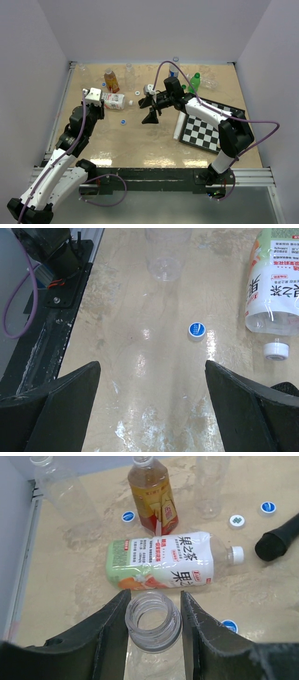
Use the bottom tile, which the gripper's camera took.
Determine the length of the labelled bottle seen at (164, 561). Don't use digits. Nine inches
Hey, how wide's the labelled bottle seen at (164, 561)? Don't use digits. Three inches
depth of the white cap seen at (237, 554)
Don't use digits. Fourteen inches
